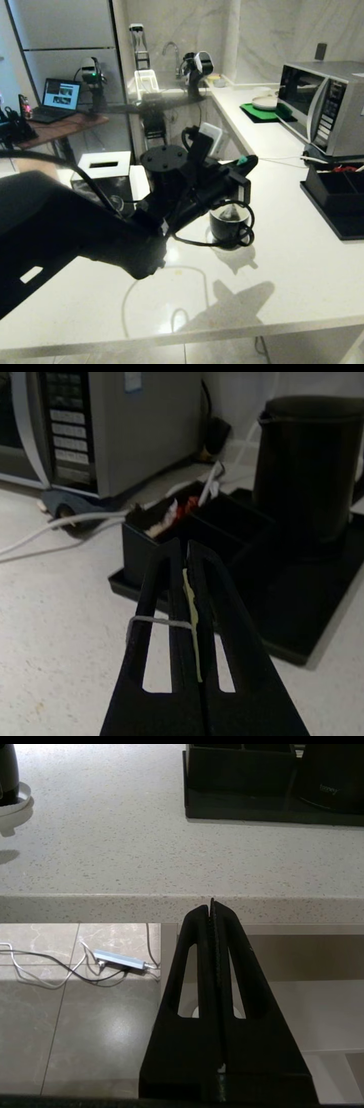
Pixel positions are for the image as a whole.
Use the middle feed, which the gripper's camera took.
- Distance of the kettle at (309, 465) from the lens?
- 53.4 centimeters
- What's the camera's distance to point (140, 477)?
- 76.0 centimeters
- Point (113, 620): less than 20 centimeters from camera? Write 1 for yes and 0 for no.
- 0
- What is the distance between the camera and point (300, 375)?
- 81.9 centimeters
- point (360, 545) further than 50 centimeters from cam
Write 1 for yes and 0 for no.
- 1
